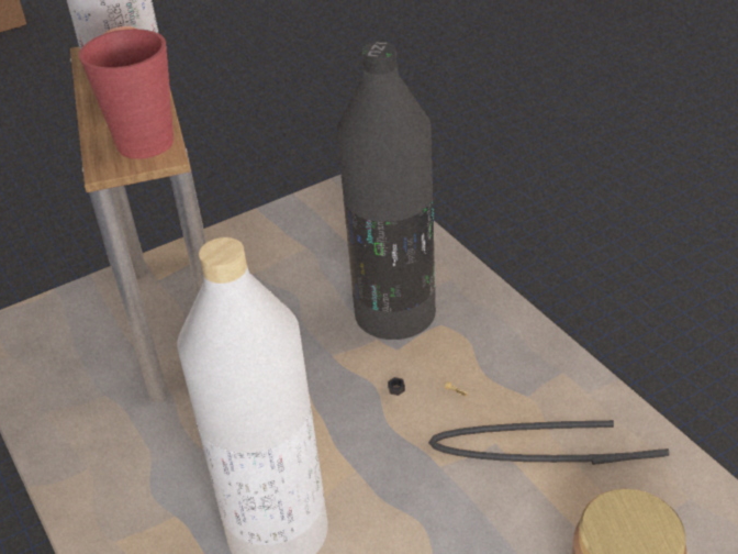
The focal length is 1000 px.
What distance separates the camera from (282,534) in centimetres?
81.1

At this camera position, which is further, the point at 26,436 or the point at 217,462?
the point at 26,436

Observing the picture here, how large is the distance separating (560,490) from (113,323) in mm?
514

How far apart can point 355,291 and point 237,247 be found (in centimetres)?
37.0

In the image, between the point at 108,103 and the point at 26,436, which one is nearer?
the point at 108,103

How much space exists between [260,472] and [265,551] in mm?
101

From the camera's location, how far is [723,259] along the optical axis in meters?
2.481

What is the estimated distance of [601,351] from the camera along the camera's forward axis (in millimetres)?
2266

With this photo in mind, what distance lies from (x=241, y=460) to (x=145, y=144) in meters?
0.271

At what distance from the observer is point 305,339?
105.7 cm

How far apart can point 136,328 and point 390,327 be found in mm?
258

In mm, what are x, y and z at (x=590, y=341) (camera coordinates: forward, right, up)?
(2292, 510, -148)

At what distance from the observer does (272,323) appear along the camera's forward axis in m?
0.700

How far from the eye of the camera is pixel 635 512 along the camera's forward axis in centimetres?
73.0

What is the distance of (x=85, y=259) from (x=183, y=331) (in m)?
2.024

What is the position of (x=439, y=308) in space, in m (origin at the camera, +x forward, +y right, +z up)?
(1.081, 0.077, -0.034)

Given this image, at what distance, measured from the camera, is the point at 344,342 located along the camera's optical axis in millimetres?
1050

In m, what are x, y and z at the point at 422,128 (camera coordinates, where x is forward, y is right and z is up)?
(0.911, 0.049, 0.136)

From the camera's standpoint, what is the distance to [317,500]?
2.711ft

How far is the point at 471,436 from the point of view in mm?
941
